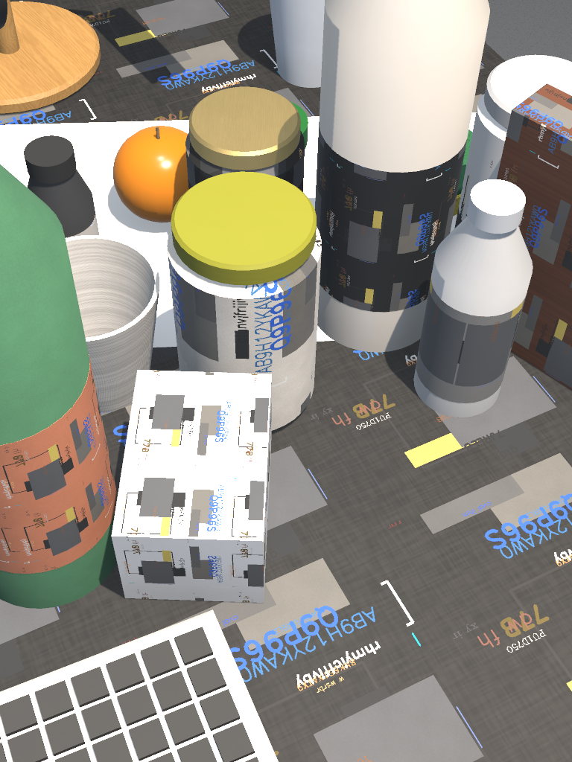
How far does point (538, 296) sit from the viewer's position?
660 mm

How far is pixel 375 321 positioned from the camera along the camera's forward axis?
0.685 m

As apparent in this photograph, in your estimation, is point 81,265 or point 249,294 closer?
point 249,294

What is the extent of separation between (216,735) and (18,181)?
0.287m

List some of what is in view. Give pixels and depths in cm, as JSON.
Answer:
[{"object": "box", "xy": [195, 487], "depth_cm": 55.5}]

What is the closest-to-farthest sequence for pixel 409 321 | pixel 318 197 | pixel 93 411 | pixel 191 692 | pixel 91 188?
pixel 93 411
pixel 191 692
pixel 318 197
pixel 409 321
pixel 91 188

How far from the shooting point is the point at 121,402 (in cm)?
67.0

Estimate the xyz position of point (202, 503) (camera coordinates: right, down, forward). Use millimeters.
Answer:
(-44, 64, 549)

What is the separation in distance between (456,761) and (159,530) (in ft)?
0.631

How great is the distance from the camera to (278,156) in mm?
670

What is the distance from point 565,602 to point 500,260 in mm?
197

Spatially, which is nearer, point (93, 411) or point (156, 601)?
point (93, 411)

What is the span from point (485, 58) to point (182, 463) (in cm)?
54.6

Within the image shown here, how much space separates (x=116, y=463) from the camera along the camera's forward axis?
0.648 m

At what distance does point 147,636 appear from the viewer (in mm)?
560

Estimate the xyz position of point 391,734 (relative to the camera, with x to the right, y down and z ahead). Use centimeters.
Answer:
(5.5, 18.4, 54.2)

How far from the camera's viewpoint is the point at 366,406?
2.228 feet

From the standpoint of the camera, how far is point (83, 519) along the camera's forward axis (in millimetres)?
540
